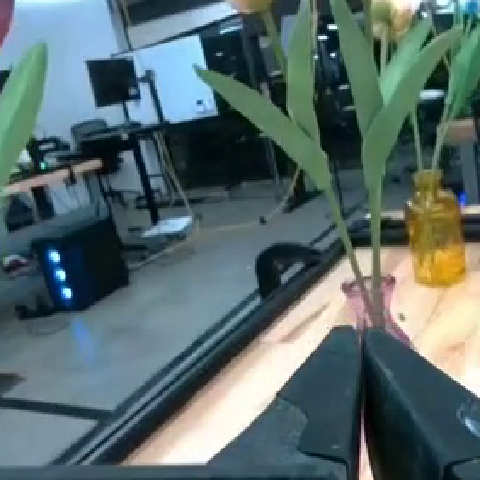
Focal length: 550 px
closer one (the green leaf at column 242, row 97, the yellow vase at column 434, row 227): the green leaf
